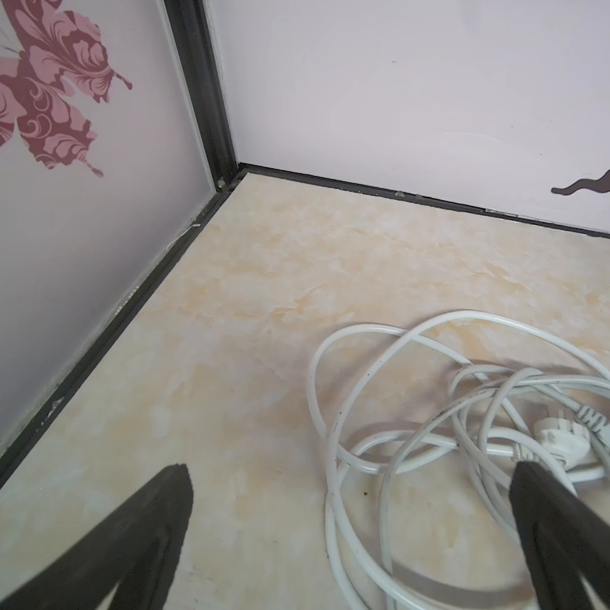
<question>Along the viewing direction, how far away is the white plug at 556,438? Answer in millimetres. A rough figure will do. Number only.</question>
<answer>237</answer>
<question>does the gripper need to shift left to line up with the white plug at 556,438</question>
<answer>No</answer>
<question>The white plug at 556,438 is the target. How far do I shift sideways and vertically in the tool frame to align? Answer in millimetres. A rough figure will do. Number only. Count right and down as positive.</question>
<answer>147, 105</answer>
